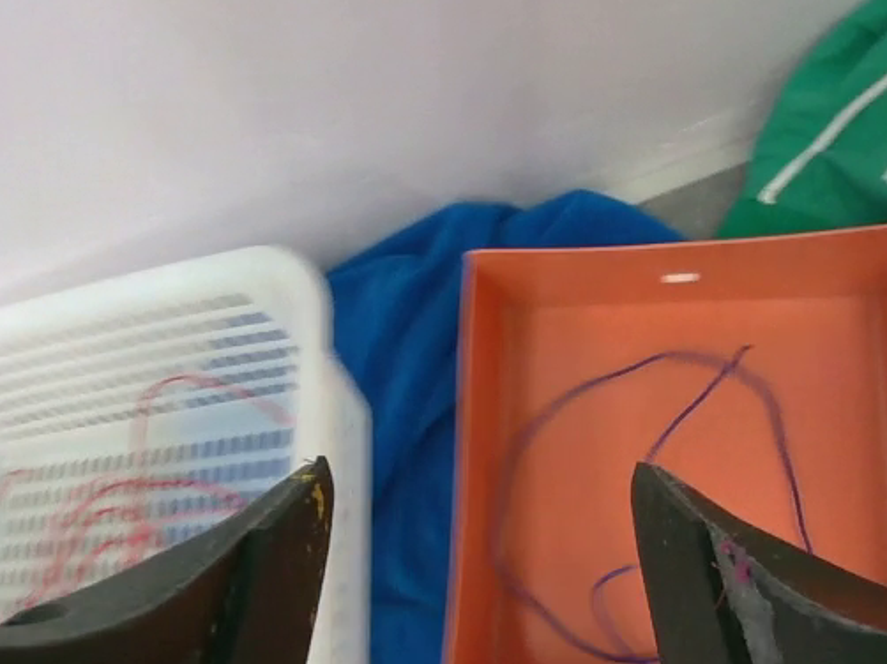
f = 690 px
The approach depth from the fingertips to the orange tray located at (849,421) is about 10.5 cm.
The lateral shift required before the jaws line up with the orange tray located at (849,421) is 16.2 cm right.
